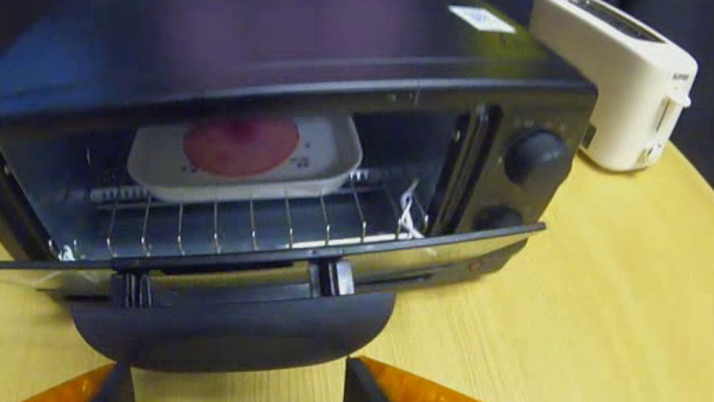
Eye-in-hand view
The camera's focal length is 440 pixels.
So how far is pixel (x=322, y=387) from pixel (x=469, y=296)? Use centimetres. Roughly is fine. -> Approximately 13 centimetres
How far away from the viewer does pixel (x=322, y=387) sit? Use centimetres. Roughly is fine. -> Approximately 26 centimetres
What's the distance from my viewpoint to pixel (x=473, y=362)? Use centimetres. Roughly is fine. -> Approximately 28 centimetres
